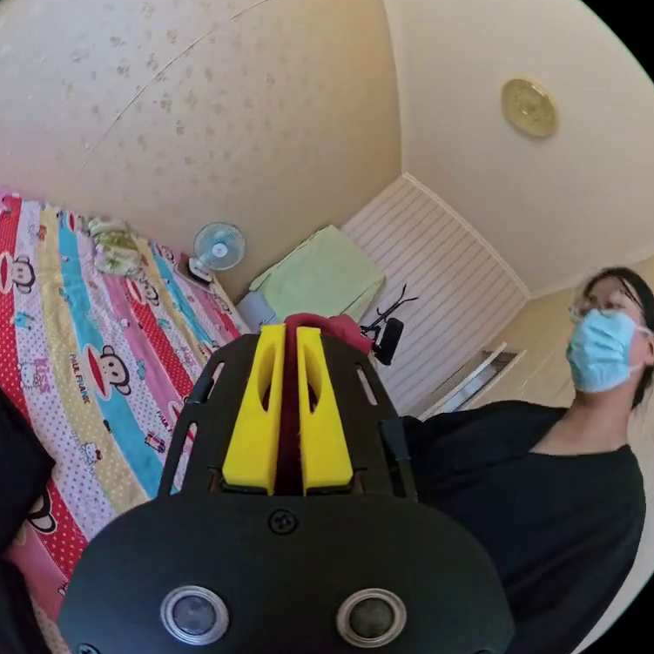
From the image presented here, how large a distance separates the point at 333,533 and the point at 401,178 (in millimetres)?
3370

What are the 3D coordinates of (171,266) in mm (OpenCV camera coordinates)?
(-912, -369, 1237)

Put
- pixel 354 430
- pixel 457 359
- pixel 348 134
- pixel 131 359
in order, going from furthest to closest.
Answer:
pixel 457 359 > pixel 348 134 > pixel 131 359 > pixel 354 430

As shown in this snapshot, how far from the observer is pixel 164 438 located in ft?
1.816

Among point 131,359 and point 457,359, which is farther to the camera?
point 457,359

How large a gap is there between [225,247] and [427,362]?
2121mm

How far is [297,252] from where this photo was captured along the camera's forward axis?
2412 mm

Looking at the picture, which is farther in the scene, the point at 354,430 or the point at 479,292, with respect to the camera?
the point at 479,292

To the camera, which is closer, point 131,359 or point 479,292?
point 131,359

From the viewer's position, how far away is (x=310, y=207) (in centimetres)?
208.2

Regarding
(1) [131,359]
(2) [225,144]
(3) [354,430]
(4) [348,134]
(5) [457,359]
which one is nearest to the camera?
(3) [354,430]

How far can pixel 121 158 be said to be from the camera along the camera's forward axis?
694 millimetres

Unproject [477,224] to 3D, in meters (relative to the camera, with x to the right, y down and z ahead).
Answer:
(1.698, -1.123, 2.337)

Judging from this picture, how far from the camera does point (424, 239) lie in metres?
2.554

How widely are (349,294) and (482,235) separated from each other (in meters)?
1.722

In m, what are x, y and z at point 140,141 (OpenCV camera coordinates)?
(-0.807, -0.857, 0.703)

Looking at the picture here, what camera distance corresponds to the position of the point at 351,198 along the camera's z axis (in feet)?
7.858

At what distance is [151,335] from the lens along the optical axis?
780mm

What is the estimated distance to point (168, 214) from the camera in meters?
1.154

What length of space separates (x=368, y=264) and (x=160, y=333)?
197.0 centimetres

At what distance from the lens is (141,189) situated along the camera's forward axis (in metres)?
0.902

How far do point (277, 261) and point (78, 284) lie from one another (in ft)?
6.356

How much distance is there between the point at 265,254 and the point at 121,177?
1.467 metres
